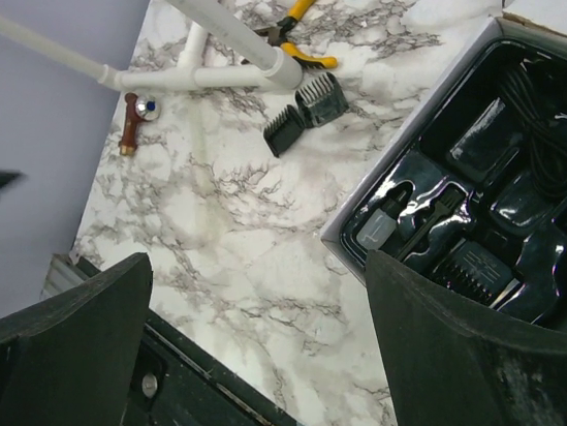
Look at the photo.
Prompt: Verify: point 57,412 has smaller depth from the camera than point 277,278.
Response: Yep

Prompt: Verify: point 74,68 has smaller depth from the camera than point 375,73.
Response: Nope

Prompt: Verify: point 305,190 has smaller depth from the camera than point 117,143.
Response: Yep

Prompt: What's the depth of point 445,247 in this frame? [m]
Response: 0.287 m

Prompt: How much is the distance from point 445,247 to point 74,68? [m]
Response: 0.613 m

